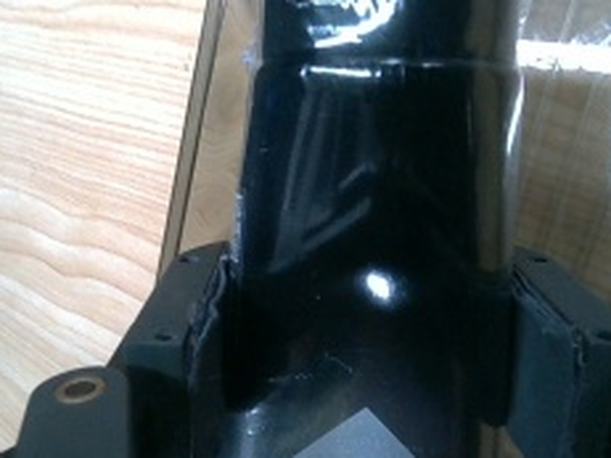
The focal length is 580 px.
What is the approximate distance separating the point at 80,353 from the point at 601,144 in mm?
220

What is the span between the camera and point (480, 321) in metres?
0.08

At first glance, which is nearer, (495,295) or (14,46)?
(495,295)

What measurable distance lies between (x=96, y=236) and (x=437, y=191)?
195 millimetres

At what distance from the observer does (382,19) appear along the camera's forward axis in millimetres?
78

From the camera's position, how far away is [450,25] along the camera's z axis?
7.7 centimetres

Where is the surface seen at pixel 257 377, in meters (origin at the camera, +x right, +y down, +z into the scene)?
(-0.007, 0.022, 0.083)

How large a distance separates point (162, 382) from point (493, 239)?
1.94 inches

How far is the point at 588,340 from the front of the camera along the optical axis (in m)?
0.07

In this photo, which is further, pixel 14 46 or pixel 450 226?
pixel 14 46

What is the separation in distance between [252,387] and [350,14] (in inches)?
2.13

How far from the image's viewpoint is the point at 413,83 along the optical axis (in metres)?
0.08

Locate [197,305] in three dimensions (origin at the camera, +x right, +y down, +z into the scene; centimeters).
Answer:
(-1.5, 1.1, 7.9)

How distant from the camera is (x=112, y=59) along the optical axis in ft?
0.76

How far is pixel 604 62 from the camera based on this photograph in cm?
13.2

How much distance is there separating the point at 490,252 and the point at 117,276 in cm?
18.6

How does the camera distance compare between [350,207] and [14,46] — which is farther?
[14,46]

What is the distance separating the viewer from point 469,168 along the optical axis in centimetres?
7.9

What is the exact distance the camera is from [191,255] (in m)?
0.09

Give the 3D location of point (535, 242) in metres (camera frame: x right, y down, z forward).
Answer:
(0.057, 0.003, 0.142)
